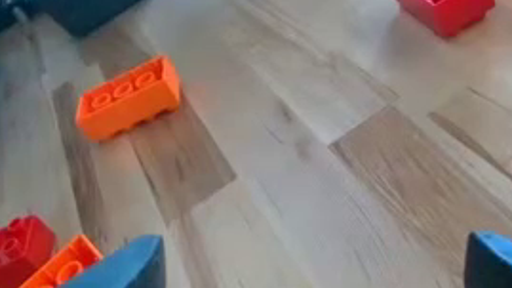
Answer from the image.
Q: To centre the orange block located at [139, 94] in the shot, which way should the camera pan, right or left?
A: Left.
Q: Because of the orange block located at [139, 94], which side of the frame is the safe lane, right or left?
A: Right.
